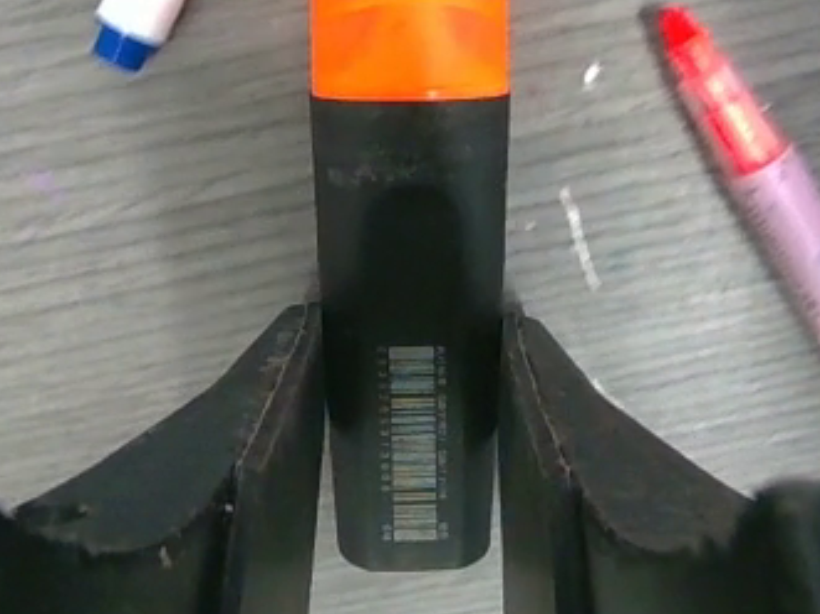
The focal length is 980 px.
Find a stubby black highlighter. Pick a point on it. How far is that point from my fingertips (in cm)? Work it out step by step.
Where the fingertips would meet: pixel (401, 334), depth ≈ 14.9 cm
Stubby black highlighter: pixel (407, 258), depth ≈ 12.8 cm
Forward = object depth - fingertip depth = 12.8 - 14.9 = -2.1 cm
Right of the fingertips ≈ 0.1 cm
Down from the fingertips ≈ -1.2 cm
Distance = sqrt(forward^2 + right^2 + down^2) = sqrt((-2.1)^2 + 0.1^2 + (-1.2)^2) = 2.4 cm
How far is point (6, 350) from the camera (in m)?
0.153
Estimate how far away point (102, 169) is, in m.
0.146
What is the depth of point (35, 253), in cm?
14.9
